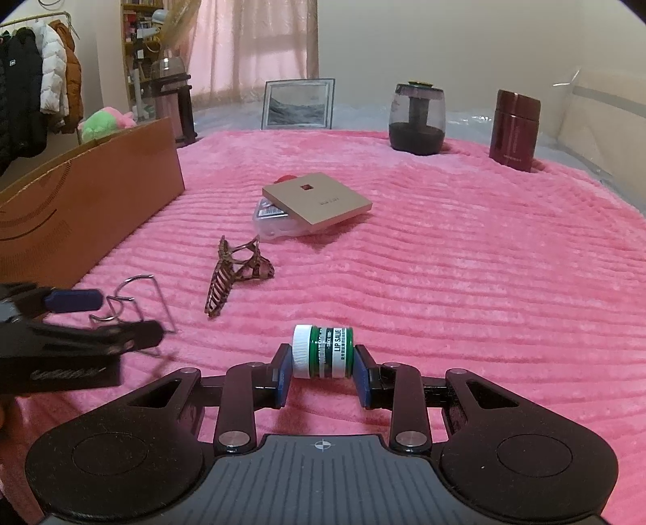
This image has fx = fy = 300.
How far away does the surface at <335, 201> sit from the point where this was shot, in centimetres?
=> Roughly 31.0cm.
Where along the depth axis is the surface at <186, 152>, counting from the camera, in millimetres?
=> About 664mm from the camera.
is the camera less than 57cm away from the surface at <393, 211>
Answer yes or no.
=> yes
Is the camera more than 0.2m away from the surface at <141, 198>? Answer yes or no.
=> yes
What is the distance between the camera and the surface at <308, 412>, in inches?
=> Somewhere near 6.4in.
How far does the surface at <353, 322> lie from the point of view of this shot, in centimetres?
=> I'd estimate 21.5cm.
